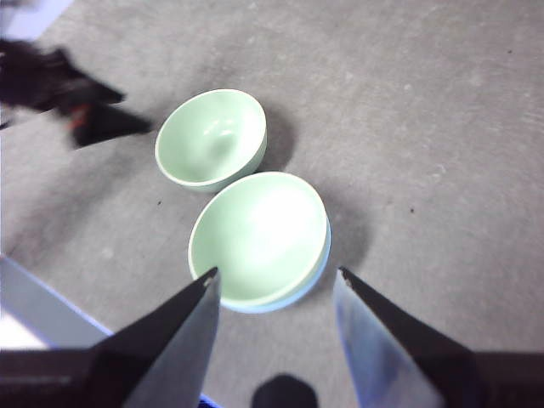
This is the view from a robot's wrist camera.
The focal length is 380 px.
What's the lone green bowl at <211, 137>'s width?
Best guess: 13.6 cm.
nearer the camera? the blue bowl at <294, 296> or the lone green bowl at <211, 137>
Looks like the blue bowl.
